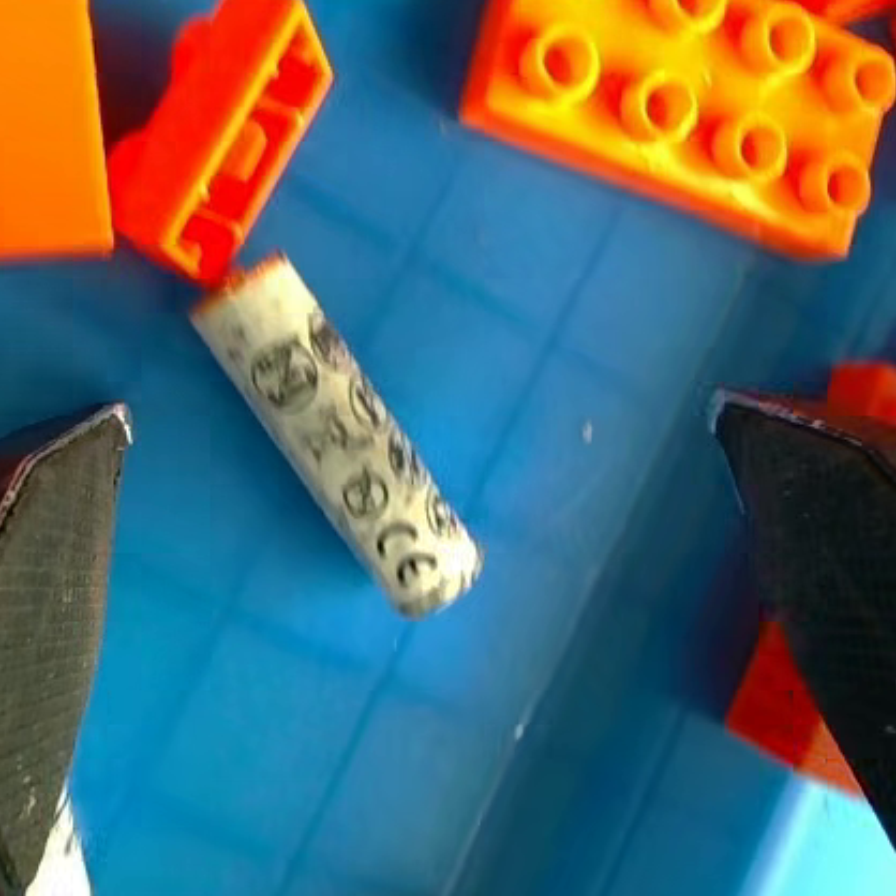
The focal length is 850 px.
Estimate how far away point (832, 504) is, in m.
0.08
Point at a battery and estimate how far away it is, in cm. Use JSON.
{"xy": [264, 326], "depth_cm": 9.1}
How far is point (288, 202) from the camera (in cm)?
10.4
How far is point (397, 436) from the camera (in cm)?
9.9
